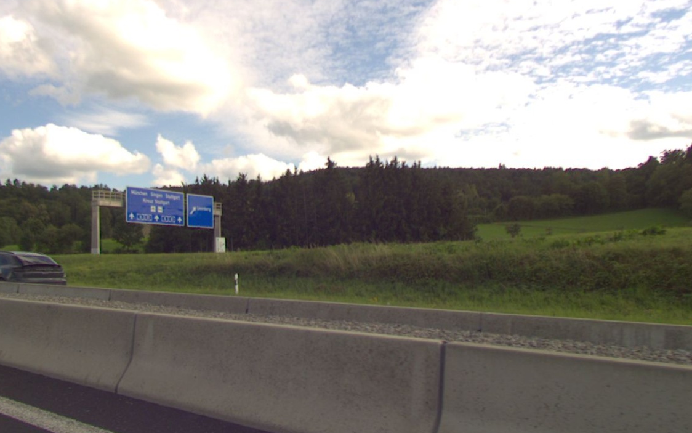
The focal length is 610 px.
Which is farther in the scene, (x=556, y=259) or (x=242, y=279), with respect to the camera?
(x=242, y=279)

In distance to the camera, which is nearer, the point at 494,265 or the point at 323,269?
the point at 494,265

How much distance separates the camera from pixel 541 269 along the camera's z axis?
24013mm

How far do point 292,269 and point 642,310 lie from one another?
16088 mm

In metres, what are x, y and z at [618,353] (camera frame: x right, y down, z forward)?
(2.17, 1.08, 5.11)

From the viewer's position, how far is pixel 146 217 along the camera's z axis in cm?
6986

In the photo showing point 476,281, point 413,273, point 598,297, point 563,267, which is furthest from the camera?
point 413,273

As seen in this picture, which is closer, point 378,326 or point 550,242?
point 378,326

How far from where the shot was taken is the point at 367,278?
28.1 metres

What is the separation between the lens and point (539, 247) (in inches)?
1084

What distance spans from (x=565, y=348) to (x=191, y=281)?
101 feet

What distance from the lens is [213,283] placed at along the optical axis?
108ft

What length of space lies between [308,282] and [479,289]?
342 inches

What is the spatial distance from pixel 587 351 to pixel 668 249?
19.9 metres

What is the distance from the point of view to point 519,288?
24.0 metres

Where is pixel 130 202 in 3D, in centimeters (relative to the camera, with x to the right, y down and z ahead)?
(-2458, -161, 6802)

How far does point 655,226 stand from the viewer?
1109 inches

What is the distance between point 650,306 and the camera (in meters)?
20.5

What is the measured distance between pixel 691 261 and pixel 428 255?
34.1ft

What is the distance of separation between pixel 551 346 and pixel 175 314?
202 inches

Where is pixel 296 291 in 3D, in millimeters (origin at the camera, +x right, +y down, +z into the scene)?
(-2391, 3435, 28891)

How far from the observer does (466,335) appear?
6.15 meters

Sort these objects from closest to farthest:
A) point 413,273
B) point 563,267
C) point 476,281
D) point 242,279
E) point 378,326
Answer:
point 378,326, point 563,267, point 476,281, point 413,273, point 242,279
